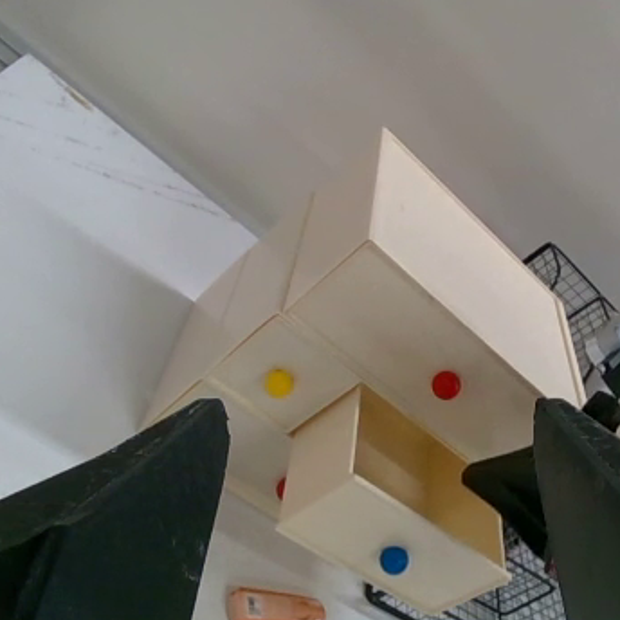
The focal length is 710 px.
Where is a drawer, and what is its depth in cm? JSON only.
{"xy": [339, 498], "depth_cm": 43.0}
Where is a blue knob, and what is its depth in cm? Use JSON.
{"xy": [395, 559], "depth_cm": 45.9}
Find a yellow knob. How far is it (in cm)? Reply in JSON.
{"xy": [280, 381], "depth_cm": 46.9}
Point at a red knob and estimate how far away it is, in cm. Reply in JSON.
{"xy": [447, 384], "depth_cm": 46.4}
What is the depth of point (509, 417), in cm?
49.1
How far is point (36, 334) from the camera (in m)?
0.492
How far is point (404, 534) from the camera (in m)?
0.451
